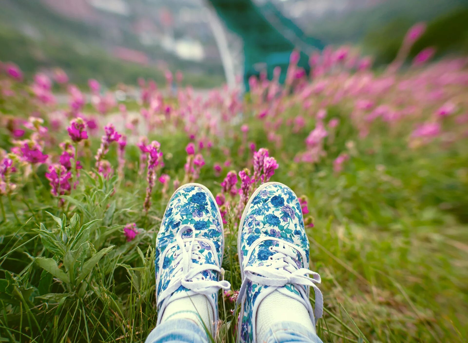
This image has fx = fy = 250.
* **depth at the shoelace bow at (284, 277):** 0.341 meters
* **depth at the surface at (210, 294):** 0.325 meters
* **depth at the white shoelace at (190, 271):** 0.340 meters
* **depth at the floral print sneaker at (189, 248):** 0.371 meters
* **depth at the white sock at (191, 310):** 0.302 meters
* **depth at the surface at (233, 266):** 0.400 meters
